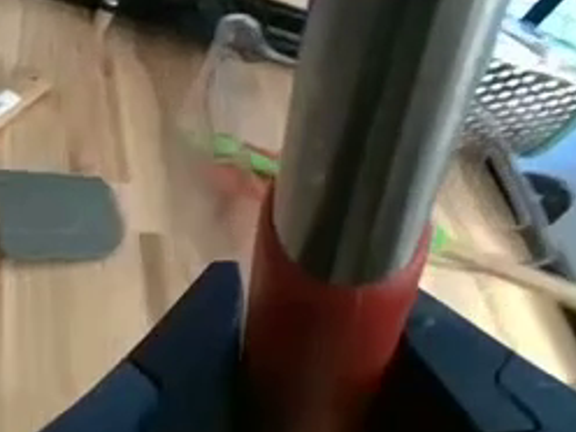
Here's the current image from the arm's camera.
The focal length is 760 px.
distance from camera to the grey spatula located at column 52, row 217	18 inches
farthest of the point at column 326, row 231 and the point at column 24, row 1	The point at column 24, row 1
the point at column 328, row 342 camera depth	3 inches
